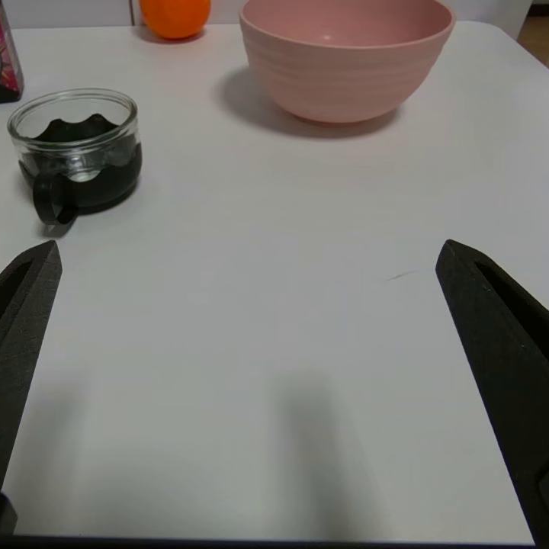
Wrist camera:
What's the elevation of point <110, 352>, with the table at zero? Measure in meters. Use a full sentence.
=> Measured up from the table, point <110, 352> is at 0.000 metres.
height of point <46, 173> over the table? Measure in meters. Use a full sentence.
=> Relative to the table, the height of point <46, 173> is 0.035 metres.
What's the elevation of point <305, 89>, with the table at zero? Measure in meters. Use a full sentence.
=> Measured up from the table, point <305, 89> is at 0.042 metres.
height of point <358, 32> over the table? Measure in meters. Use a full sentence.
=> Measured up from the table, point <358, 32> is at 0.043 metres.
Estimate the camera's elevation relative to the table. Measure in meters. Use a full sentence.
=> The lens's height over the table is 0.186 metres.
